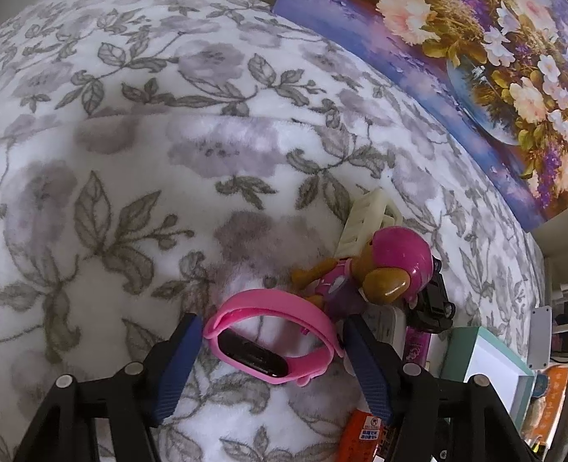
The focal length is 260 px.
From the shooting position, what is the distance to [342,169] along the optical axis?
0.19 m

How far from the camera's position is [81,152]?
0.12 m

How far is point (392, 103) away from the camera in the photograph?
0.26 metres

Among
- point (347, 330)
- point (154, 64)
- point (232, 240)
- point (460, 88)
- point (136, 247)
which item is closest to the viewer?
point (347, 330)

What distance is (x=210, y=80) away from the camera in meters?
0.18

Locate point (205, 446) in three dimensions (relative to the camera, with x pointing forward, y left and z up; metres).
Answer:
(0.101, 0.042, -0.119)

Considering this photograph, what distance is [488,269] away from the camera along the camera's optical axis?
0.24 m

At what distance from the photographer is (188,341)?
0.09 metres

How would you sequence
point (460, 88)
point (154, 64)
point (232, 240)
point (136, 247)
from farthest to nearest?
point (460, 88) > point (154, 64) > point (232, 240) > point (136, 247)

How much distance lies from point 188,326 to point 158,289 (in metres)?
0.04

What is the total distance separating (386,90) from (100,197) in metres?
0.31

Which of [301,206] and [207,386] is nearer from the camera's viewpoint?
[207,386]

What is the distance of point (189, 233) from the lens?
0.14 meters

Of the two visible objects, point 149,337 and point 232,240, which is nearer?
point 149,337

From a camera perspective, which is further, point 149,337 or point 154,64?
point 154,64

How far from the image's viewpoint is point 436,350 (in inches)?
6.99

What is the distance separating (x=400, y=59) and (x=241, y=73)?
0.22 m

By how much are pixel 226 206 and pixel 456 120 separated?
0.34 m

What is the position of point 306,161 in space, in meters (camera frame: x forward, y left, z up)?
(0.182, -0.017, 0.051)

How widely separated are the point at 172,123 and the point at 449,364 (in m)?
0.28

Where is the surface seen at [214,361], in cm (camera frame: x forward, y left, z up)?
(12.1, 3.7, -6.9)

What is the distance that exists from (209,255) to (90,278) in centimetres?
7.0

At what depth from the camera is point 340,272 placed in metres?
0.12
